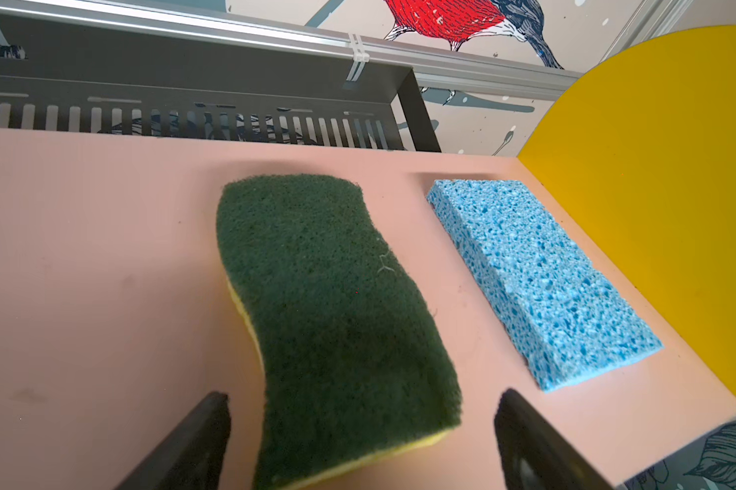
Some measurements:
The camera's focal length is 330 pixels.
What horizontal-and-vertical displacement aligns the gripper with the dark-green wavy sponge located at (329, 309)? 0.4 inches left, 0.3 inches up
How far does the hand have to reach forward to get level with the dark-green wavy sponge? 1.0 inches
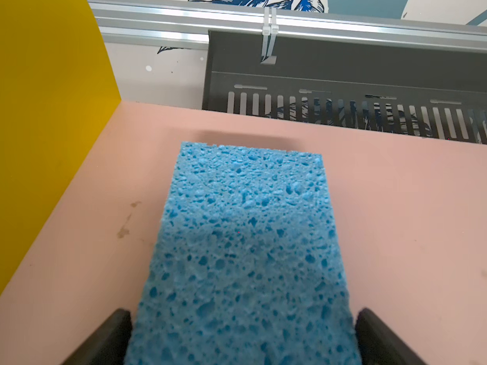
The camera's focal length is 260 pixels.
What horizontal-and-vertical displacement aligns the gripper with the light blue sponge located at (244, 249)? 0.1 inches right, 0.6 inches up
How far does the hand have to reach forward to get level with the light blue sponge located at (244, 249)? 0.6 inches
